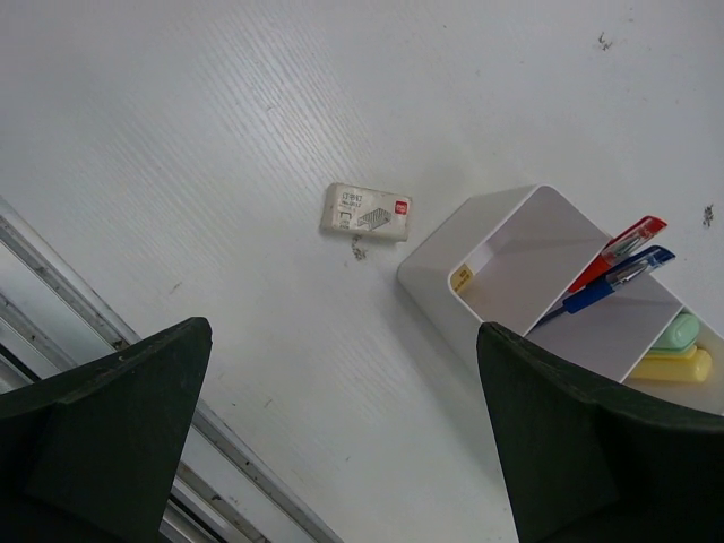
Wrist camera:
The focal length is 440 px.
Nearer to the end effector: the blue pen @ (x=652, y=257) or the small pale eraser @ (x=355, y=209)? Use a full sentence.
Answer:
Relative to the fingertips, the closer of the small pale eraser @ (x=355, y=209) and the blue pen @ (x=652, y=257) is the small pale eraser.
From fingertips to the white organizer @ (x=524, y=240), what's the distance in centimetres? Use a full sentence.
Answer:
The separation between the fingertips and the white organizer @ (x=524, y=240) measures 21.0 centimetres.
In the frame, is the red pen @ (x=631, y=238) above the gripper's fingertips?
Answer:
Yes.
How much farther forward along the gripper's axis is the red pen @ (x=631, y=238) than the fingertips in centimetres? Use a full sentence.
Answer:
The red pen @ (x=631, y=238) lies ahead of the gripper tips, along the gripper axis, by 8.7 centimetres.
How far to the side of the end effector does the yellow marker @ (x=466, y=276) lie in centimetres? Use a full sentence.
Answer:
The lateral offset of the yellow marker @ (x=466, y=276) from the gripper fingertips is 8.1 centimetres to the right.
